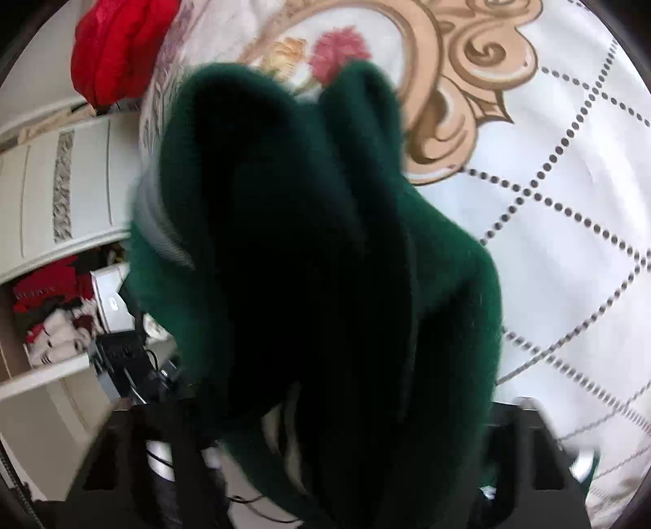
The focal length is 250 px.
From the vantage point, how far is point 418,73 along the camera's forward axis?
0.288ft

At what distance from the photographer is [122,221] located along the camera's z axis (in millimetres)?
1163

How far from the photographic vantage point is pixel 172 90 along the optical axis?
1.006 feet

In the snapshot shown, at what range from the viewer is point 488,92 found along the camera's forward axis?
2.74 inches

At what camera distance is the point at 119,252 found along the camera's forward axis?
1295 millimetres

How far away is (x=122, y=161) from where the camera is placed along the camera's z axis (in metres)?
1.134

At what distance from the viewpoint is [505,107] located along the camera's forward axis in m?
0.067
